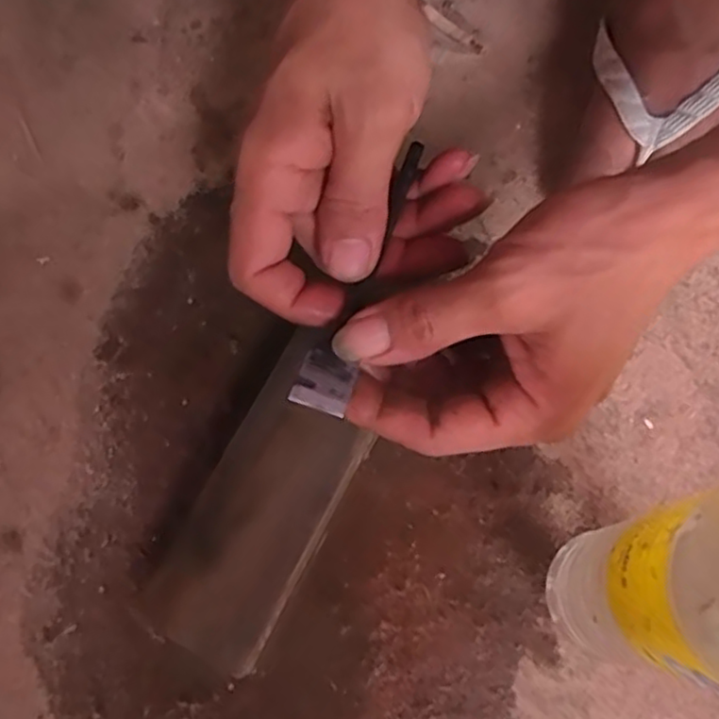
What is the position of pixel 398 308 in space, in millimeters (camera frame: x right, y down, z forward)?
(15, -19, 255)

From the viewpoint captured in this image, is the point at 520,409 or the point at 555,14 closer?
the point at 520,409

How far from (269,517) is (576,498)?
0.16 m

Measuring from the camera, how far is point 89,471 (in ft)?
1.20

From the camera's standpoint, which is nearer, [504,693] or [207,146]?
[504,693]

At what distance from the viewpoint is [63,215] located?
1.371ft

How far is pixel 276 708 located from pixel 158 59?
389 millimetres

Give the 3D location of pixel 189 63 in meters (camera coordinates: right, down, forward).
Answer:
(-0.111, -0.193, 0.443)

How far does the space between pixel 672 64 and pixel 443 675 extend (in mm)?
343

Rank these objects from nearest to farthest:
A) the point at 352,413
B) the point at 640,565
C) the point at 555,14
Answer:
the point at 640,565 → the point at 352,413 → the point at 555,14

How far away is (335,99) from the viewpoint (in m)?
0.24

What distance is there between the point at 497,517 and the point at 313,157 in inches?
8.11

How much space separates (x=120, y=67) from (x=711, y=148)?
1.176 feet

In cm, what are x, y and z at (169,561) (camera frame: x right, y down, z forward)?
(-9.0, 9.5, 32.1)

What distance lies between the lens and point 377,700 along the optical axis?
1.062ft

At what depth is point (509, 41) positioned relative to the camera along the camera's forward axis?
1.498ft

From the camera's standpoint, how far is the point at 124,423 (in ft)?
1.22

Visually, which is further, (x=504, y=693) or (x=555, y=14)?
(x=555, y=14)

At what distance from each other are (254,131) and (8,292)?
0.776 feet

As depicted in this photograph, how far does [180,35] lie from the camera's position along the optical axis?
44.5 cm

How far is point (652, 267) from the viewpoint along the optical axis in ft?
0.75

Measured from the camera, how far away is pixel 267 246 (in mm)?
258

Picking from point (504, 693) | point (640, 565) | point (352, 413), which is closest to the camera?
point (640, 565)
